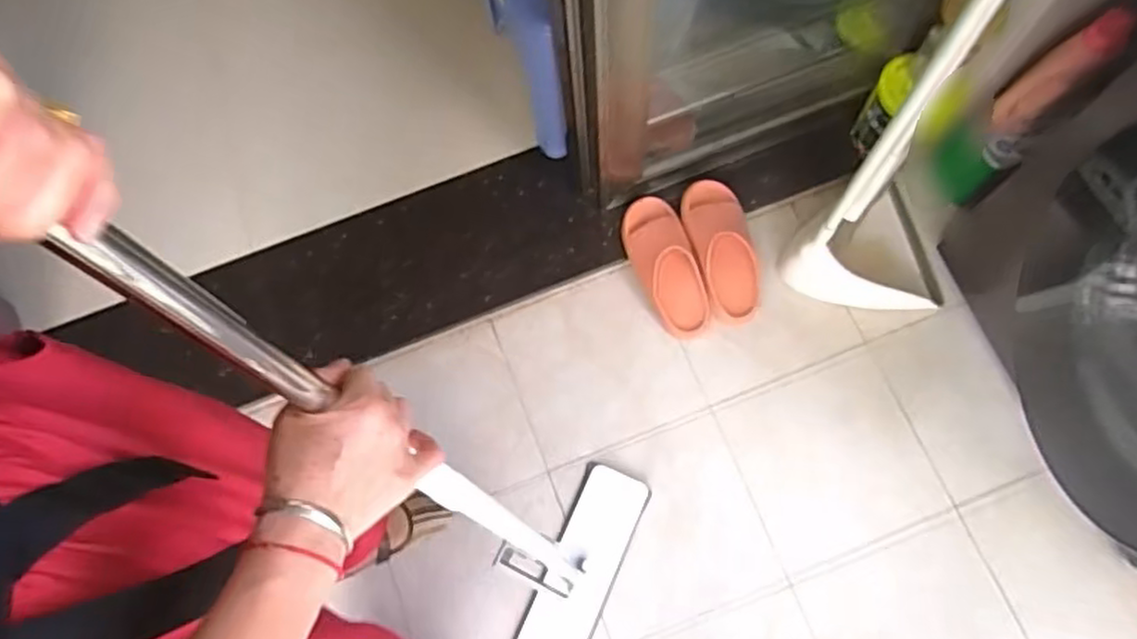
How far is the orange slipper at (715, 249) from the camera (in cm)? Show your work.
Edge pixels: (699, 180), (748, 317)
Real span across the view ≈ 25.4 cm
Apparent span = √((748 - 699)² + (317 - 180)²) = 145 px
Focal length ≈ 720 px
Distance = focal length × real span / apparent span = 720 × 25.4 / 145 = 126.1 cm
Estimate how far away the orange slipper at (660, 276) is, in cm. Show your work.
Edge pixels: (637, 200), (696, 335)
Real span across the view ≈ 25.6 cm
Apparent span = √((696 - 637)² + (335 - 200)²) = 147 px
Distance = focal length × real span / apparent span = 720 × 25.6 / 147 = 125.4 cm
